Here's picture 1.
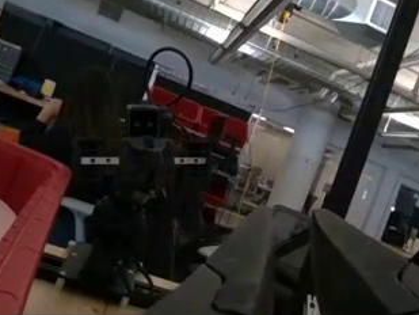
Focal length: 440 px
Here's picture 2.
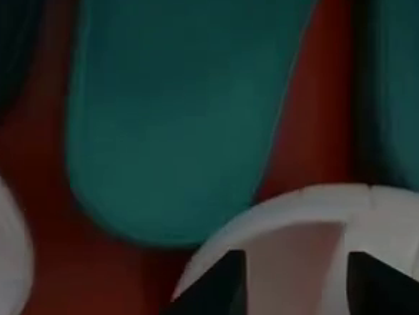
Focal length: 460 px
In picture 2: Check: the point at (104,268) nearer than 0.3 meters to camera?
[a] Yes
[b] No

[a]

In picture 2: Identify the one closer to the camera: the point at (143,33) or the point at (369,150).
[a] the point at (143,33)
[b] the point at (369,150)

[a]

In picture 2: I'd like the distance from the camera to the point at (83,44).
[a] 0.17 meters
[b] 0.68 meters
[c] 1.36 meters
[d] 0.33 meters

[a]

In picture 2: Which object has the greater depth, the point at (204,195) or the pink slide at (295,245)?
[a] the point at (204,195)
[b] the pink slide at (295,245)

[a]

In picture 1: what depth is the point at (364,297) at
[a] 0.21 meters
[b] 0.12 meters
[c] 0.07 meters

[c]

